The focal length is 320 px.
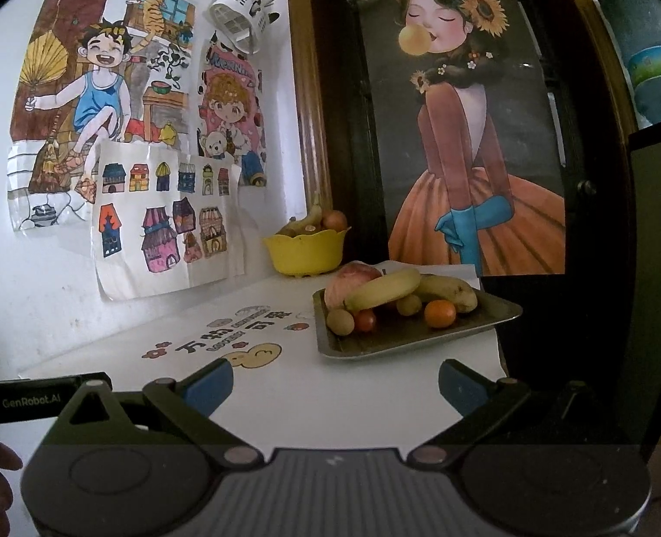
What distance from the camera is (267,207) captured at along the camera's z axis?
0.84 m

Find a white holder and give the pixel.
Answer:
(242,14)

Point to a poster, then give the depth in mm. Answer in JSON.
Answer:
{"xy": [476, 156], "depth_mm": 894}

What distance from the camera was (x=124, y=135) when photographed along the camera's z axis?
42.4 centimetres

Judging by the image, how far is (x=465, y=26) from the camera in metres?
0.80

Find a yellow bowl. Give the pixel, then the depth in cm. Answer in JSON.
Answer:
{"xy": [304, 253], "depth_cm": 71.5}

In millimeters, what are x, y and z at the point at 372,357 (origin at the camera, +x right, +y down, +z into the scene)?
(38, 81, 284)

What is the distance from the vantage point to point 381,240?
1064 mm

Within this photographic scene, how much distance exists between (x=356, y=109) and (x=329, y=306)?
2.795 ft

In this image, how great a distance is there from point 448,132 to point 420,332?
2.699 ft

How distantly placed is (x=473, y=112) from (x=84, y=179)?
3.378 feet

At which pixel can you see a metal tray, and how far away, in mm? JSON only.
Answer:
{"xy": [501, 315], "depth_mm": 301}

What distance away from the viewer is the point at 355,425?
18.8 centimetres

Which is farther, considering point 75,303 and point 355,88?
point 355,88

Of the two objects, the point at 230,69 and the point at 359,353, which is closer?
the point at 359,353

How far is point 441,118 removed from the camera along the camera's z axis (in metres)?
0.91

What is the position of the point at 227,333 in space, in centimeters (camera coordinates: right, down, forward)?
(-13.3, 8.3, 39.2)

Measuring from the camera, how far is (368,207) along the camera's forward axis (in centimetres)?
105.9

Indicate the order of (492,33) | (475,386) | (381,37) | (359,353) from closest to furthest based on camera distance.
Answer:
(475,386) → (359,353) → (492,33) → (381,37)

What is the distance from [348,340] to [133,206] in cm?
40.9

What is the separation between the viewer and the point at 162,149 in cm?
49.8
